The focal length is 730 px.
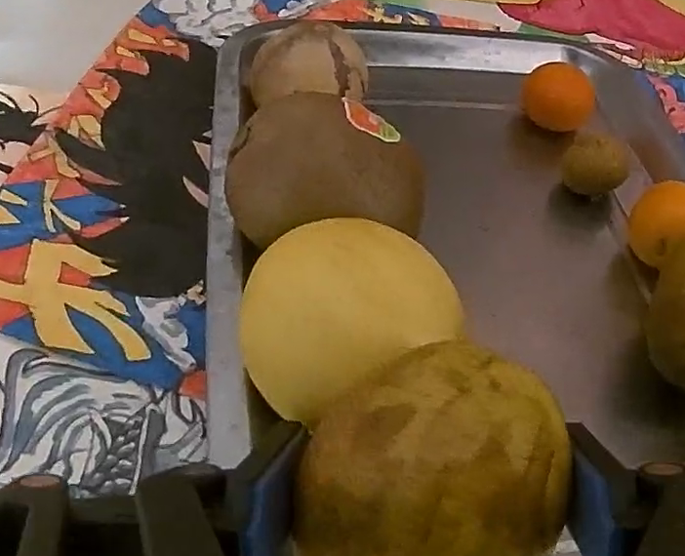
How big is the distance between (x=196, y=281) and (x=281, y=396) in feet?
0.23

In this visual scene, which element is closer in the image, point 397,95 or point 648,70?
point 397,95

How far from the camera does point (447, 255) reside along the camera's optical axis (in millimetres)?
245

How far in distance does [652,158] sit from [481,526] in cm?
23.3

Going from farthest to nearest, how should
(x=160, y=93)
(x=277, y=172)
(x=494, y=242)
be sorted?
(x=160, y=93) → (x=494, y=242) → (x=277, y=172)

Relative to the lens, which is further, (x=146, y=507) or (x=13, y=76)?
(x=13, y=76)

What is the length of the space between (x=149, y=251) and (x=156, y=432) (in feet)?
0.23

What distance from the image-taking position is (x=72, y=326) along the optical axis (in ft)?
0.64

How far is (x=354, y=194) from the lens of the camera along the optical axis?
0.661 ft

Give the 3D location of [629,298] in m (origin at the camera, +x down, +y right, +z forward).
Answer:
(0.008, 0.099, 0.238)

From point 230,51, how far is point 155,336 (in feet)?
0.51

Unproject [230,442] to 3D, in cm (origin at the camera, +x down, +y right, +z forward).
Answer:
(3.9, -2.7, 16.9)

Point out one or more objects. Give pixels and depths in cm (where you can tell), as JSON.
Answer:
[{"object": "sticker", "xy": [372, 121], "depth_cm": 21.3}, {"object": "metal tray", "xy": [605, 64]}, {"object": "big mottled yellow-green fruit", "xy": [434, 484], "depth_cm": 11.2}, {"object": "pale yellow fruit", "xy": [351, 323], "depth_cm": 15.8}]

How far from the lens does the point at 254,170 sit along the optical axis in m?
0.20

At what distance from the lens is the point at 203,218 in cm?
24.2

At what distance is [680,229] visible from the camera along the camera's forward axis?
233 mm

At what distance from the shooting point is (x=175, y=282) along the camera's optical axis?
219 mm

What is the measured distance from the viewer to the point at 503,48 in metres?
0.34
